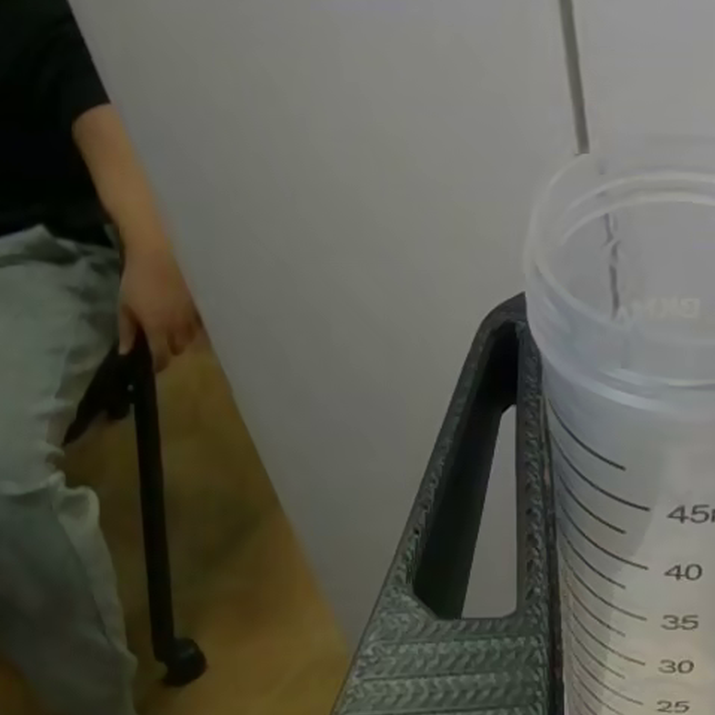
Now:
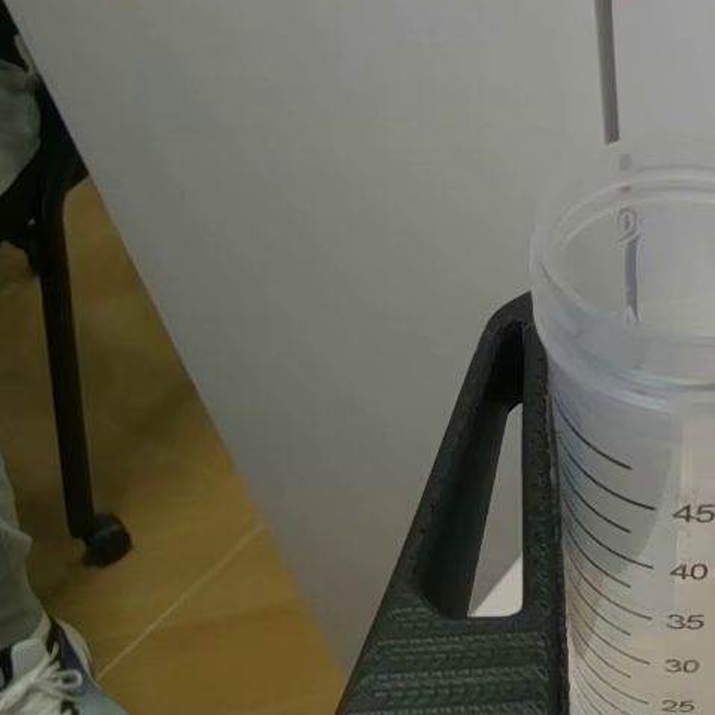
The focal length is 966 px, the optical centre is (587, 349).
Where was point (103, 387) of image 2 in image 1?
[178, 521]
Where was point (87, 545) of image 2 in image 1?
[167, 667]
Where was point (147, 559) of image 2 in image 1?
[219, 678]
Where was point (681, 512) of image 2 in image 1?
moved
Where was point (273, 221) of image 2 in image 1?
[374, 408]
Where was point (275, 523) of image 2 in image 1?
[351, 639]
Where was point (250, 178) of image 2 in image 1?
[358, 379]
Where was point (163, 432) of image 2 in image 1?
[233, 561]
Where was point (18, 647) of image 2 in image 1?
out of view
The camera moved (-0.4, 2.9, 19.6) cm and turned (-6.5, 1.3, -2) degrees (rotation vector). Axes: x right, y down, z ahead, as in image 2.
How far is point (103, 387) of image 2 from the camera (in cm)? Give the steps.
Same point in image 1: (178, 521)
Lens distortion: small
Corrected for the turn = (178, 521) rotated by (6.5, -1.3, 2) degrees = (153, 396)
Shift in x = 153 - 103 = 50 px
Pixels from centre = 153 - 587 = -434 px
Depth = (focal length * move right - pixels from centre * move ahead) / shift = (966 * (-0.4) - (-434) * 19.6) / 50 = (-386.4 - (-8506.4)) / 50 = 8120 / 50 = 162.4 cm
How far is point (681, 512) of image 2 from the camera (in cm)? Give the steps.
Same point in image 1: it moved, so can't triangulate
Depth ≈ 10.5 cm
